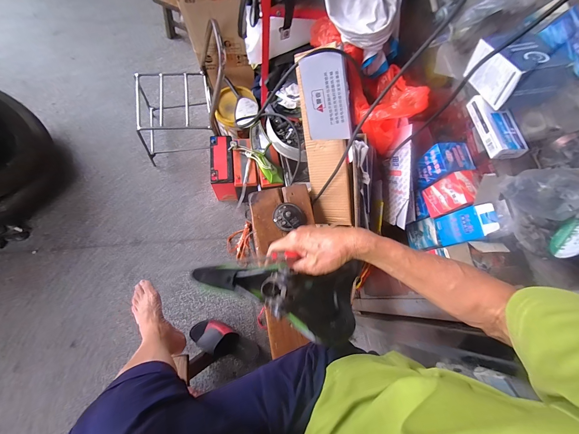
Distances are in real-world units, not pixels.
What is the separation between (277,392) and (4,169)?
118.0 cm

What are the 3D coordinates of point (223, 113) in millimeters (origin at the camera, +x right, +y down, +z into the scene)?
(-250, -392, 954)

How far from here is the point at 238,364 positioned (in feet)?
2.750

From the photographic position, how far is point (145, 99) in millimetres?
1047

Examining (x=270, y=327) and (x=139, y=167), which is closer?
(x=270, y=327)

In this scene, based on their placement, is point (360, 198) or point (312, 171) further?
point (312, 171)

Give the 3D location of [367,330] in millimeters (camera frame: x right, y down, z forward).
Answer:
(257, 375, 830)

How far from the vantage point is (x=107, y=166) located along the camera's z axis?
1.010 metres

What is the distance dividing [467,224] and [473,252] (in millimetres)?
50

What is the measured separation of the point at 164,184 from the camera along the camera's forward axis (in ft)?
3.286

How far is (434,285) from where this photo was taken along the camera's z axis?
30.3 cm

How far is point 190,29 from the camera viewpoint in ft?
2.746

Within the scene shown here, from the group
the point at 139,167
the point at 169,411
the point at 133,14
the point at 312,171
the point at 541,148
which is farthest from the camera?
the point at 133,14

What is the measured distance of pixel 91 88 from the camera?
116.2 centimetres

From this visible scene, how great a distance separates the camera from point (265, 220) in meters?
0.582

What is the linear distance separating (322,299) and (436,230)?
11.44 inches

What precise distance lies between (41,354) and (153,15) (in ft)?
5.097

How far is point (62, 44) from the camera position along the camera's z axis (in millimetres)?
1258

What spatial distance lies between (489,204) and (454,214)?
0.193 ft

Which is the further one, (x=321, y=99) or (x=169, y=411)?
(x=321, y=99)

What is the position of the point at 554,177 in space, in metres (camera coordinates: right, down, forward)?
(0.315, -0.047, 0.299)

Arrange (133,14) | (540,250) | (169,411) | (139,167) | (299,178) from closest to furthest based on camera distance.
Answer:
(169,411) → (540,250) → (299,178) → (139,167) → (133,14)

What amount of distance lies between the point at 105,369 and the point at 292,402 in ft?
2.479
